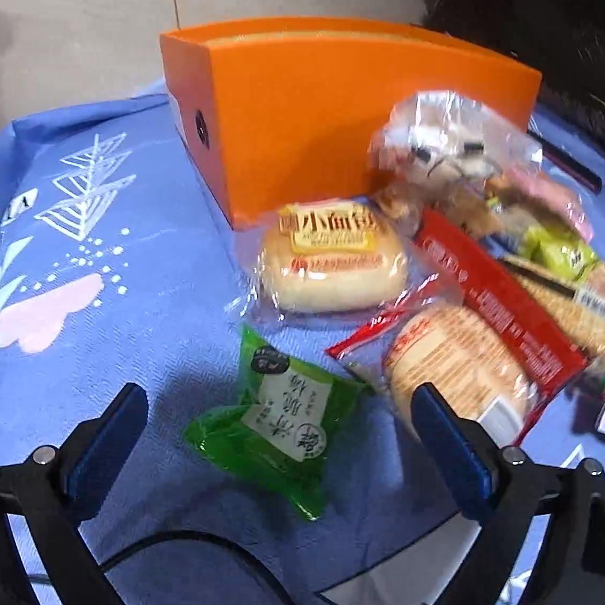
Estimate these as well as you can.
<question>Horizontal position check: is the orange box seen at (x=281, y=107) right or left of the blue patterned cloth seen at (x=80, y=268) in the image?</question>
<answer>Right</answer>
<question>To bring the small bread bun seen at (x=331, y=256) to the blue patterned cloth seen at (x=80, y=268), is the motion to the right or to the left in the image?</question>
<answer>Left</answer>
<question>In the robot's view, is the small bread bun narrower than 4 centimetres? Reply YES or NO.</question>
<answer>NO</answer>
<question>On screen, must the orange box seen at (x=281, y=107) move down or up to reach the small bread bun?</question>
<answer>Down</answer>
